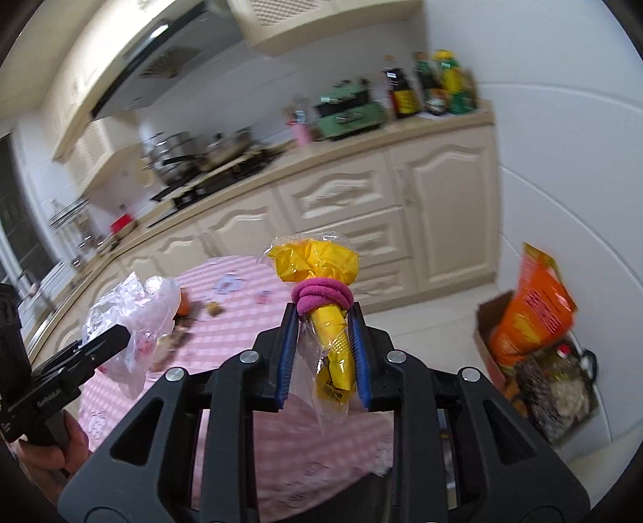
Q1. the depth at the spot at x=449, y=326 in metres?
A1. 0.938

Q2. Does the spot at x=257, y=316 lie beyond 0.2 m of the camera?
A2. yes

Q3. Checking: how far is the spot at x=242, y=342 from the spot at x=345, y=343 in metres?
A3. 0.246

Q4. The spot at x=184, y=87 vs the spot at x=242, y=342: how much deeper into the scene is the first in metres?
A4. 0.811

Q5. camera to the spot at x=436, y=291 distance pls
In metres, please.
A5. 1.040

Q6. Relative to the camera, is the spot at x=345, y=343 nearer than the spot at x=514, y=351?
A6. yes

